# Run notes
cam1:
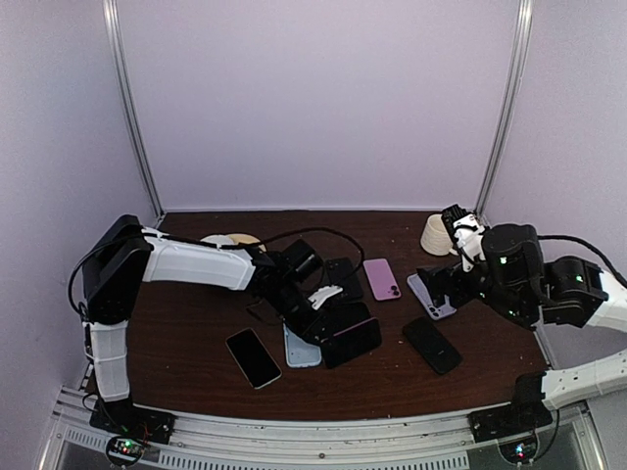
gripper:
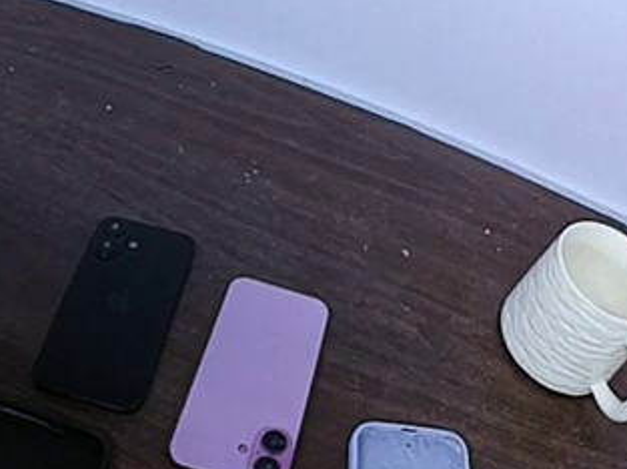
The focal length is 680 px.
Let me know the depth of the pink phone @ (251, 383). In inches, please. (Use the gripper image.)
about 16.2 inches

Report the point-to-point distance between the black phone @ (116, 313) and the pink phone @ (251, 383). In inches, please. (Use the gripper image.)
about 3.8 inches

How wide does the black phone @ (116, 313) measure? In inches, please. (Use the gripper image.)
about 2.8 inches

